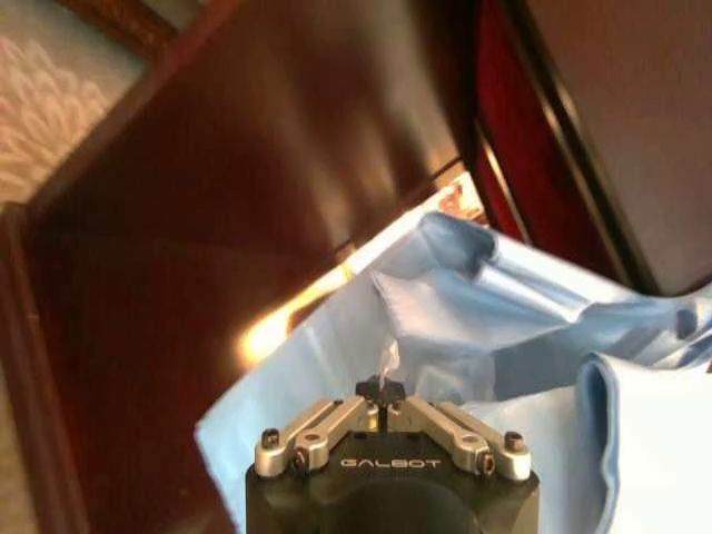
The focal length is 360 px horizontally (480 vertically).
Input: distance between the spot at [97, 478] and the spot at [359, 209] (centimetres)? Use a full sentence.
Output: A straight line from the spot at [97, 478] to the spot at [359, 209] would be 83.7 centimetres long.
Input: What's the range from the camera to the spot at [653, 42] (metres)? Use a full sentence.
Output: In this image, the depth of the spot at [653, 42] is roughly 0.282 metres.
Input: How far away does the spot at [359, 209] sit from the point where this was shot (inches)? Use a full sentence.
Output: The spot at [359, 209] is at a depth of 44.7 inches.
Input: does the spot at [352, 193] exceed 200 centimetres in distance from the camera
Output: no
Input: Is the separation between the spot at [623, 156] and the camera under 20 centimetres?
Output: no
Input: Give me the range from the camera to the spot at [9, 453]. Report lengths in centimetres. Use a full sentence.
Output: The distance from the camera to the spot at [9, 453] is 42.0 centimetres.
